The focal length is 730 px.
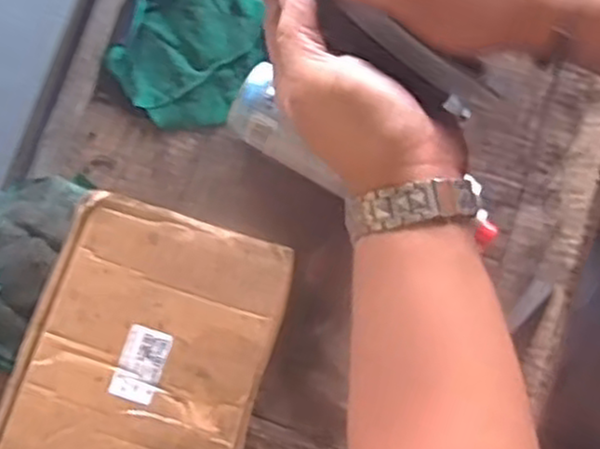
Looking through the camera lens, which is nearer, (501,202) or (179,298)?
(179,298)

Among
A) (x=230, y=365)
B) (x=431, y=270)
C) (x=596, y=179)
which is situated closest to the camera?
(x=431, y=270)

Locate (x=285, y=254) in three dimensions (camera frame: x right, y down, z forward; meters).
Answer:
(-0.011, 0.021, 0.523)

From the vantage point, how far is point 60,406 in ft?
1.668

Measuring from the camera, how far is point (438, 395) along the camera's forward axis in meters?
0.313

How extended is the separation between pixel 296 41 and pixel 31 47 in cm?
146.0

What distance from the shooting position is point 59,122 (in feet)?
1.950

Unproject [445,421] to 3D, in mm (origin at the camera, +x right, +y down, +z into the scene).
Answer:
(62, 84, 309)

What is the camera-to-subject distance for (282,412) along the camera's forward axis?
0.581m

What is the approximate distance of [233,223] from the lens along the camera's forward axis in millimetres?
592

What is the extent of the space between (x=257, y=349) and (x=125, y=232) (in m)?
0.127

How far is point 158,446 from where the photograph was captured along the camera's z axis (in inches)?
19.74

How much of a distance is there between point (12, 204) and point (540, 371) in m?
0.428

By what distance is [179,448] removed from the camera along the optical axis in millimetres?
500

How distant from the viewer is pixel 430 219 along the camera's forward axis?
1.082ft

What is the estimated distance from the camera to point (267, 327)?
51.6 centimetres

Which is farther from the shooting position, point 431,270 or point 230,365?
point 230,365

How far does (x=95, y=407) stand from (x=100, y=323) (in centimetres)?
5.8

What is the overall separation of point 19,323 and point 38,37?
3.953 ft

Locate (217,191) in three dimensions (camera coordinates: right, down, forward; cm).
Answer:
(-6.9, -2.7, 60.3)

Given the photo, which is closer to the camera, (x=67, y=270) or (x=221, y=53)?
(x=67, y=270)

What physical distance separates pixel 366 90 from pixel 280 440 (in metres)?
0.346

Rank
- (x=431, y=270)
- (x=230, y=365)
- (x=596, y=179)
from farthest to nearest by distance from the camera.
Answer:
(x=596, y=179) → (x=230, y=365) → (x=431, y=270)
